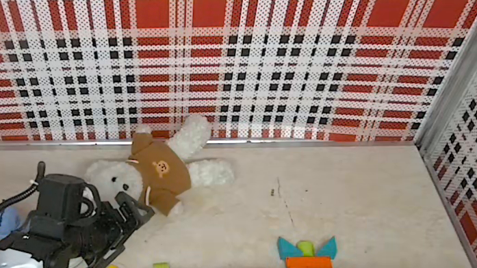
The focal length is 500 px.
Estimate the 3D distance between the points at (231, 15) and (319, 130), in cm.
41.0
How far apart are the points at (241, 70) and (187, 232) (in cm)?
38.8
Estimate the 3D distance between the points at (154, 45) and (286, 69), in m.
0.306
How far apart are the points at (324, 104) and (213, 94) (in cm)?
27.3
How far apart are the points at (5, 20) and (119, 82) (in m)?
0.275
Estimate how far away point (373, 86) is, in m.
1.163
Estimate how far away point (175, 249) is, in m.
1.045
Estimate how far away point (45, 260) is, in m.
0.627
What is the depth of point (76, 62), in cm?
110.9
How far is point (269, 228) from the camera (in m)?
1.092
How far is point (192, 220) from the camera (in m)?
1.093
